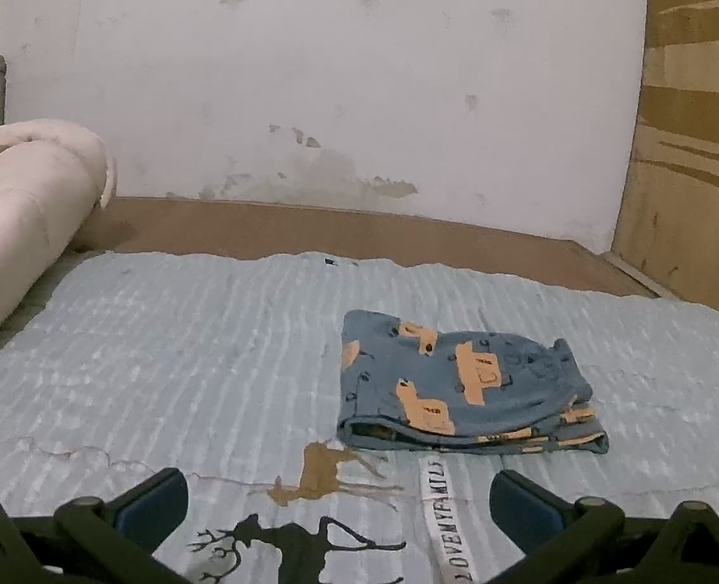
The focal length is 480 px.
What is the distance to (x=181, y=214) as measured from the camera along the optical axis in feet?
4.041

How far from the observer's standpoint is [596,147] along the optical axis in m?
1.435

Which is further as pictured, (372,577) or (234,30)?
(234,30)

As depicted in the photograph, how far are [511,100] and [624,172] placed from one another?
0.483 m

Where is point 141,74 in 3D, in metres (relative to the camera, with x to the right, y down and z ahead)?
(-0.702, -0.748, 1.335)

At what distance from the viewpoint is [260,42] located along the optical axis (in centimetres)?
132.3

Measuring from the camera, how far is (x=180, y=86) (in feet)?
4.464

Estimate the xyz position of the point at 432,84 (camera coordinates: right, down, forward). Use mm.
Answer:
(230, -660, 1382)

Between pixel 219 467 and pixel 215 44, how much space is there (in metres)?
1.427

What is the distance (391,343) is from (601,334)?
327 millimetres

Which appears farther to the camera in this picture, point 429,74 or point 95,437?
point 429,74

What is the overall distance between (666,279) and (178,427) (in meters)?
1.384

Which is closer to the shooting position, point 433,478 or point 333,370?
point 433,478

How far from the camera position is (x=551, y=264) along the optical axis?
116.8 centimetres

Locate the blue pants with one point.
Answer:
(466, 386)

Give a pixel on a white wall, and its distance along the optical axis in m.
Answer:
(323, 65), 1.358 m

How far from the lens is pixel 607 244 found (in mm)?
1549

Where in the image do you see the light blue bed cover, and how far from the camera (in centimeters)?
(183, 356), 42.9 centimeters

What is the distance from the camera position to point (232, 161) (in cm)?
145.8

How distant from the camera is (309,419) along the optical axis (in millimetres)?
350
